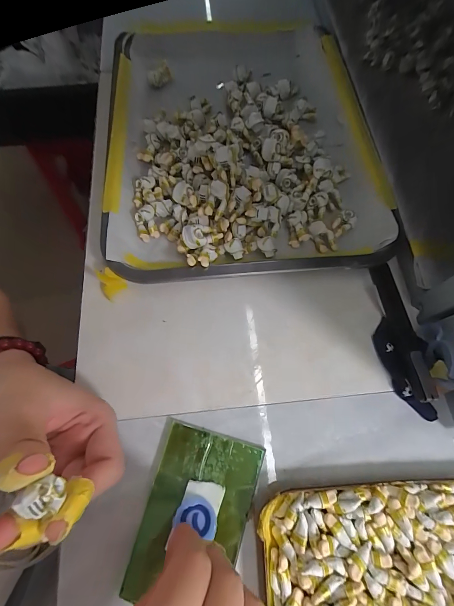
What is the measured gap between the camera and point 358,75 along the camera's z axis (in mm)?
335

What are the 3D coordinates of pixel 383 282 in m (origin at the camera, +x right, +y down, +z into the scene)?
(0.135, -0.018, 0.243)

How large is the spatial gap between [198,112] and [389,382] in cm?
31.4

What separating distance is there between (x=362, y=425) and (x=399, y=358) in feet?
0.196

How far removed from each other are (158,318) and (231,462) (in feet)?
0.400

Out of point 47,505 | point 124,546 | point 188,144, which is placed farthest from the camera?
point 188,144

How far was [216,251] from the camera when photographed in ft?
0.813

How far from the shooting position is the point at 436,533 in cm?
17.5

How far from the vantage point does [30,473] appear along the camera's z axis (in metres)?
0.116

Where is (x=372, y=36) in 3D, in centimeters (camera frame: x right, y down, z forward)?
(17.8, -32.6, 34.4)

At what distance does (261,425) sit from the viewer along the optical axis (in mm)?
209

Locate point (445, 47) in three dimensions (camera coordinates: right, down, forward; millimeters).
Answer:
(247, -289, 318)

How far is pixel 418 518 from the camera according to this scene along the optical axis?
179mm

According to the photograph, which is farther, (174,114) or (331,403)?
(174,114)

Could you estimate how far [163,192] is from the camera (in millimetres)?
265

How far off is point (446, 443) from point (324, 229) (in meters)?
0.191

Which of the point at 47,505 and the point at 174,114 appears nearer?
the point at 47,505

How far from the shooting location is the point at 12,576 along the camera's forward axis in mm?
260

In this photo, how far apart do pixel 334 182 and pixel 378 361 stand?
0.171 metres

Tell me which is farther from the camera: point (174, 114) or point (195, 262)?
point (174, 114)

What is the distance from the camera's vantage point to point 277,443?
0.205 metres

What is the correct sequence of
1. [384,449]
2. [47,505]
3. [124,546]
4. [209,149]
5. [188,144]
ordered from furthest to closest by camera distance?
[188,144] → [209,149] → [384,449] → [124,546] → [47,505]
